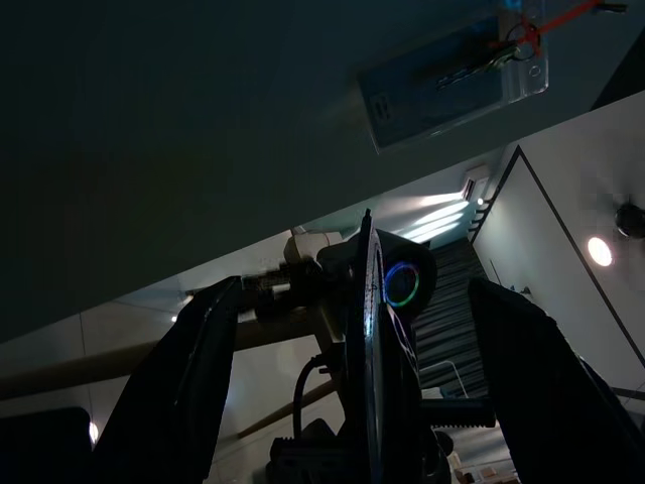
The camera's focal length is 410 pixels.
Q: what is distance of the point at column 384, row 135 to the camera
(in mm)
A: 262
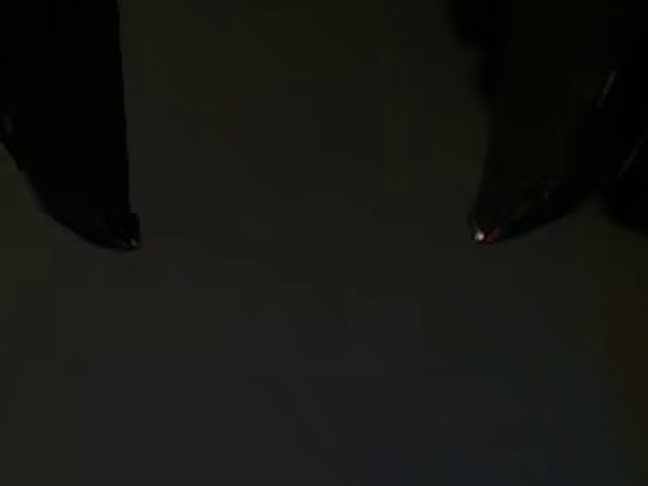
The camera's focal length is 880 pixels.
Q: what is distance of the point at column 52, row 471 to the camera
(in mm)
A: 191
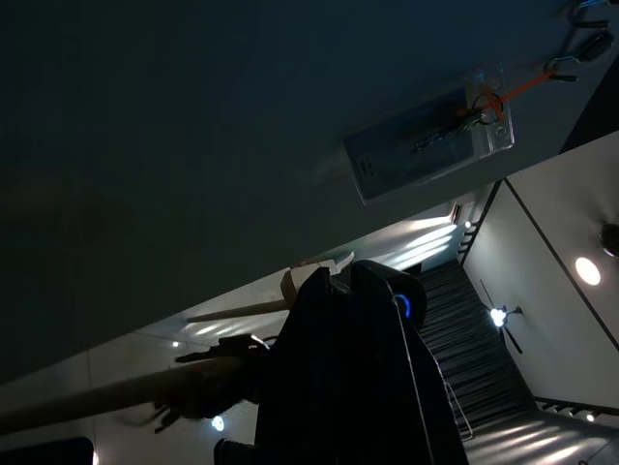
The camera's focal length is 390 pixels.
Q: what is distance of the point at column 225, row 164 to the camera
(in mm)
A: 244
